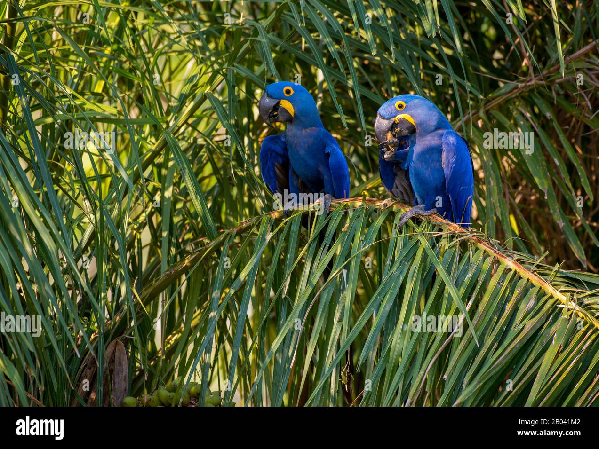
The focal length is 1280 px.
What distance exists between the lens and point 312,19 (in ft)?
16.8

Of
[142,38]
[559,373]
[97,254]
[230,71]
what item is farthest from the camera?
[142,38]

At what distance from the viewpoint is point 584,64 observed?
622 cm

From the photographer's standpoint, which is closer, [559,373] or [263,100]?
[559,373]

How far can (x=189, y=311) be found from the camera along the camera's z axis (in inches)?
200

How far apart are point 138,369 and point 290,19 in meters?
1.69

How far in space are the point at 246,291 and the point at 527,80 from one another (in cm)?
280

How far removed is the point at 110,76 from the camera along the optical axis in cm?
714

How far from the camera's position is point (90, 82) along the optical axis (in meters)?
7.26

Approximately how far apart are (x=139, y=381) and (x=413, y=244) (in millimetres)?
1725

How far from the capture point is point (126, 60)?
6683 millimetres

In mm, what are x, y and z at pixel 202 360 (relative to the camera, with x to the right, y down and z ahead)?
(-342, 478, 4504)

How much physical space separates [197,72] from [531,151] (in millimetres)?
1659

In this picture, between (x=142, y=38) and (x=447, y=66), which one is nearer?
(x=447, y=66)

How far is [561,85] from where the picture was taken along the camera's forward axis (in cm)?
705

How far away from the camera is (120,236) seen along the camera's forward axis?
4136 millimetres

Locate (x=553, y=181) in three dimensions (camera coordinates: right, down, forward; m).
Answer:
(1.64, -0.28, 8.27)

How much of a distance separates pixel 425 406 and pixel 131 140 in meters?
1.58

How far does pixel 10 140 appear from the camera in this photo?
15.2 ft

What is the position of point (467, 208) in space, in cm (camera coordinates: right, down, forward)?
(80, -8, 610)

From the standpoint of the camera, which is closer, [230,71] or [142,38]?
[230,71]

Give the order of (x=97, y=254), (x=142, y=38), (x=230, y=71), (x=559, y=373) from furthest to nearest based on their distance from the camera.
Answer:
1. (x=142, y=38)
2. (x=230, y=71)
3. (x=97, y=254)
4. (x=559, y=373)
